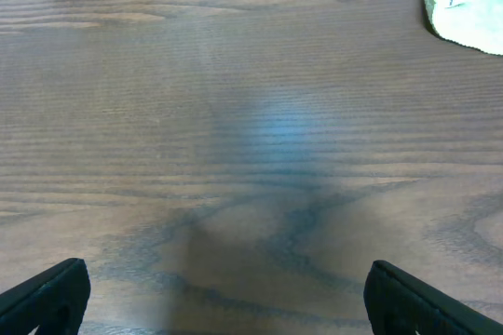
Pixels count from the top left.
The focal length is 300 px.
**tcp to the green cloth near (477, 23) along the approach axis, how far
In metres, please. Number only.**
0.210

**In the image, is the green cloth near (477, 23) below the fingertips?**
no

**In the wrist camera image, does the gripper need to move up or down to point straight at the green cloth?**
up

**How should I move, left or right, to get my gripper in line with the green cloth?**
right

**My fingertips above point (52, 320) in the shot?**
yes

